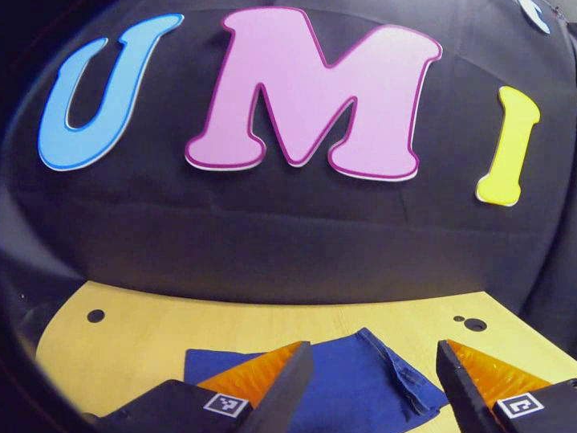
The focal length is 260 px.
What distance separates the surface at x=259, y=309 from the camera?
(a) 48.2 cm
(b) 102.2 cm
(a)
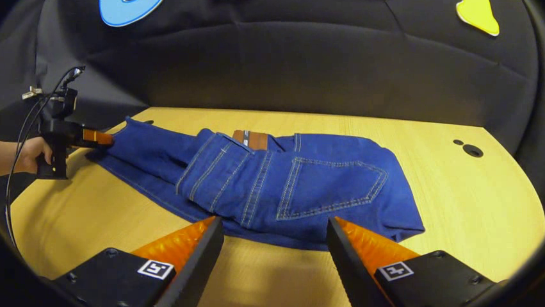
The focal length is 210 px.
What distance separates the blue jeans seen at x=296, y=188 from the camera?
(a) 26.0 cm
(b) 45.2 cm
(a)
